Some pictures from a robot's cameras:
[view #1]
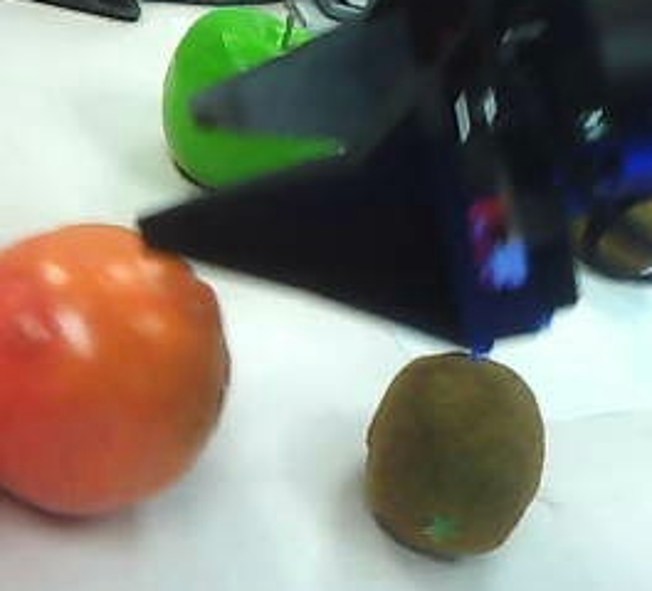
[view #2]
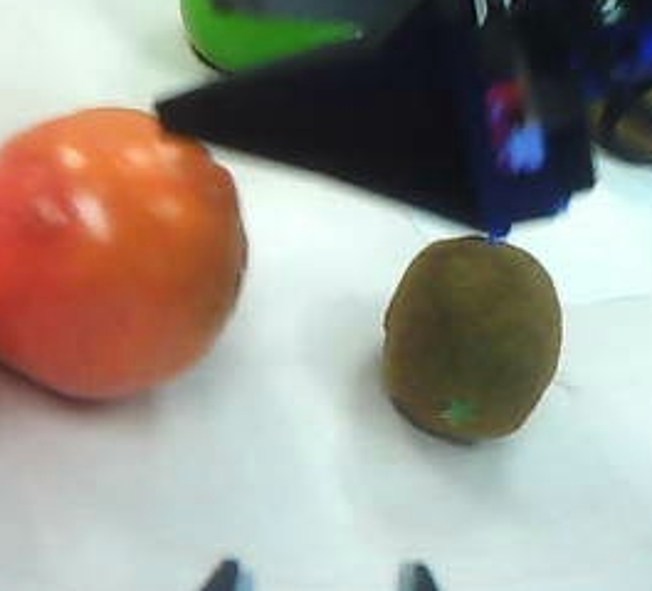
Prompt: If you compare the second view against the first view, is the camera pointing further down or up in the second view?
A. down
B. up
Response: A.

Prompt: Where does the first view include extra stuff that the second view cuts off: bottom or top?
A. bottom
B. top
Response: B.

